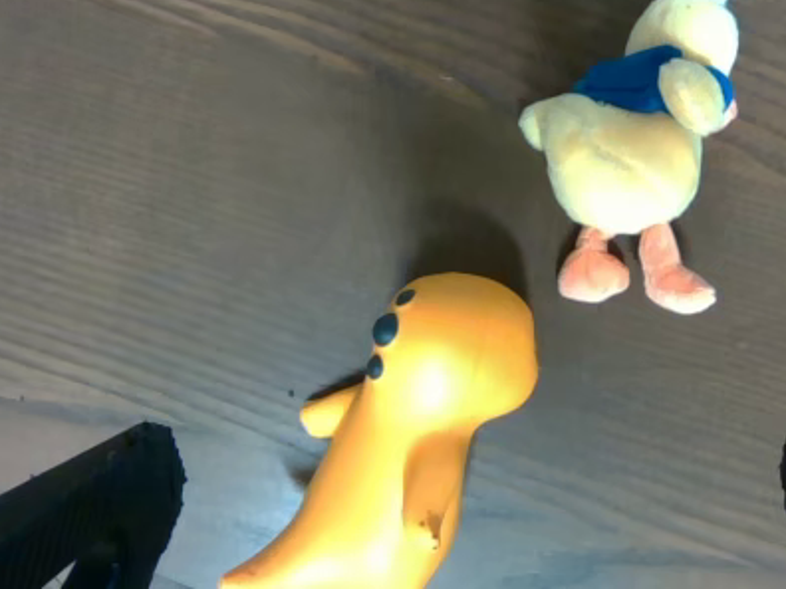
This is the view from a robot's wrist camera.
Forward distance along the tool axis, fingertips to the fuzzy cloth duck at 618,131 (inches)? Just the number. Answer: 6.9
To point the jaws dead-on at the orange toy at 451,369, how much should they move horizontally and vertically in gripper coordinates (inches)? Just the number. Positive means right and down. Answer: (-0.3, 3.1)
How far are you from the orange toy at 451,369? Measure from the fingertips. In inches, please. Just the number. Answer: 5.7
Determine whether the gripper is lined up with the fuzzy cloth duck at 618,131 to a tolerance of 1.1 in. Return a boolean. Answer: false
